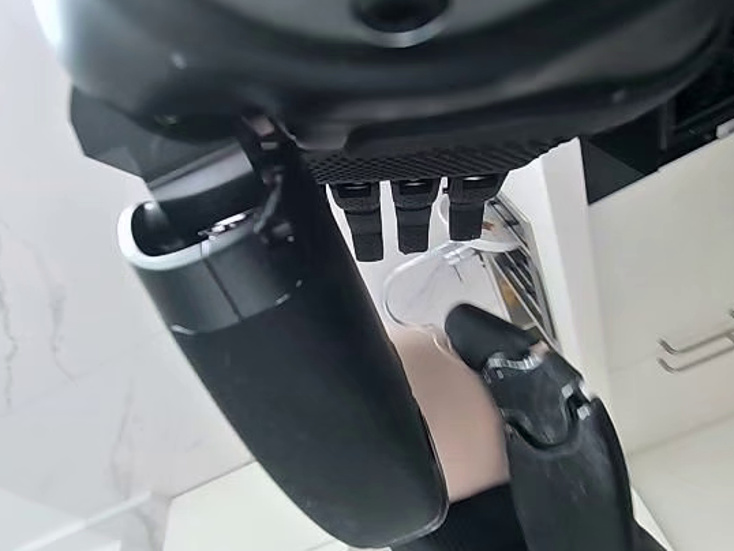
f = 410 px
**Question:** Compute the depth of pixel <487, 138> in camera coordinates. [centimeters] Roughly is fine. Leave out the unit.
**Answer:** 6

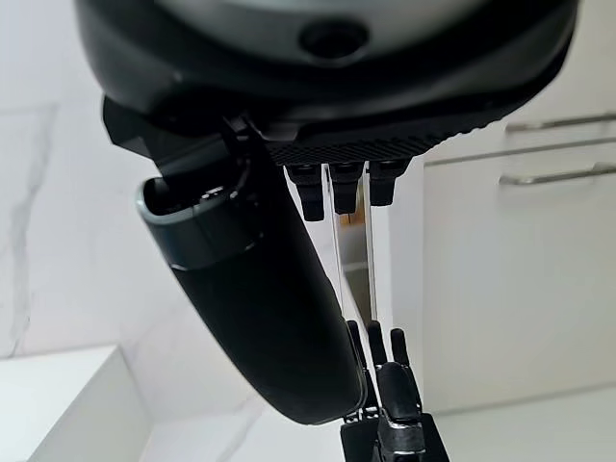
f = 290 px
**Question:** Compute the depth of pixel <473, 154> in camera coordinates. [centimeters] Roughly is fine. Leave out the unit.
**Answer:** 31

